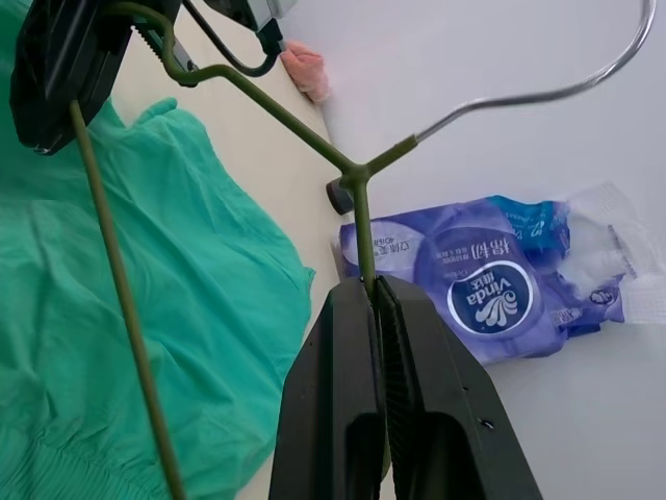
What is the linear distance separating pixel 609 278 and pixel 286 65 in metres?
0.645

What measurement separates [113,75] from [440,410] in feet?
0.672

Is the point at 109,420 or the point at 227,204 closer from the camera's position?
the point at 109,420

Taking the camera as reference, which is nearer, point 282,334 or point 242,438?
point 242,438

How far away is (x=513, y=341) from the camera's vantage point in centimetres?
52.9

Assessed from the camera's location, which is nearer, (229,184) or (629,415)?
(229,184)

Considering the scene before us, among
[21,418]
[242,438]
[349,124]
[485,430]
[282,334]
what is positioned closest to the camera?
[485,430]

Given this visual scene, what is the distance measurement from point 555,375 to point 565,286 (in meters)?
0.129

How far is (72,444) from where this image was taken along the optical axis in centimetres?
18.0

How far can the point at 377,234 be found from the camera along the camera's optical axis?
586 mm

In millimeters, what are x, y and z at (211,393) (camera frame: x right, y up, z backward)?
(-76, -90, -259)

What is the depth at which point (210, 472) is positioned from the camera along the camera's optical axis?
0.748 feet

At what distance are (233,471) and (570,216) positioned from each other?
0.583m

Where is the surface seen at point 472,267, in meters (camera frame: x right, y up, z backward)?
(0.198, -0.022, -0.569)

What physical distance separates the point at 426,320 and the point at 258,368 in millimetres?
272

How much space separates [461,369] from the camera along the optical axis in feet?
0.222

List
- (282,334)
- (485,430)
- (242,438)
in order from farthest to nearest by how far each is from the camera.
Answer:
(282,334) > (242,438) > (485,430)

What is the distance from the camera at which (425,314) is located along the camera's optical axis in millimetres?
78

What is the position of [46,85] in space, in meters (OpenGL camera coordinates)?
(-0.111, 0.065, -0.157)

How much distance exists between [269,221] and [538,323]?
0.377 metres

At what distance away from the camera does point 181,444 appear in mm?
226

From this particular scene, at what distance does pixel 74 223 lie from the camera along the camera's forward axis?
21.6cm

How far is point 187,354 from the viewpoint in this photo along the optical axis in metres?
0.257
